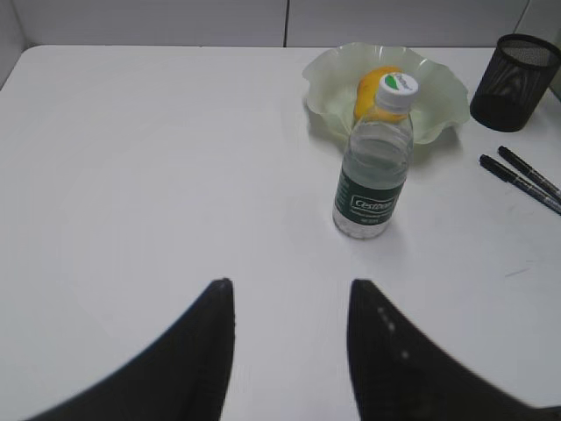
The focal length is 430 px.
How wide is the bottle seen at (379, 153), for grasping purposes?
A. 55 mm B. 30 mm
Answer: A.
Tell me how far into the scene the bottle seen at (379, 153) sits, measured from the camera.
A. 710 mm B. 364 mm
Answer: B.
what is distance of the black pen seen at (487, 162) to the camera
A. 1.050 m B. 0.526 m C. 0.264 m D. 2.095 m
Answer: B.
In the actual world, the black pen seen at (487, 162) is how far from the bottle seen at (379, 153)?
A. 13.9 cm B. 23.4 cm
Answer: B.
